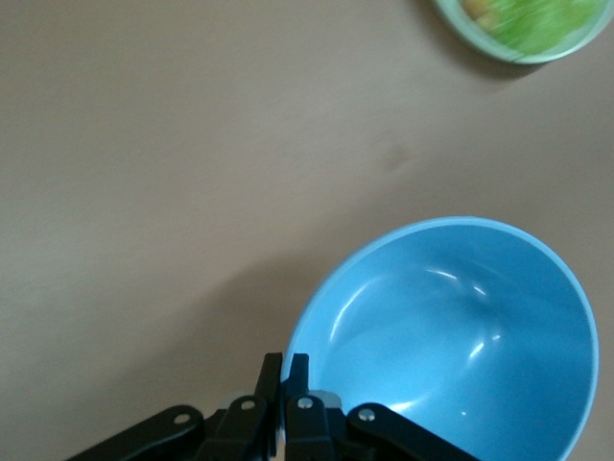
Measured from the camera, pixel (265,334) is 28.6 centimetres away.
Judging by eye, pixel (453,37) is 30.7 centimetres from the camera.
Between pixel (357,362) and pixel (118,149), the one that comes first in depth is pixel (357,362).
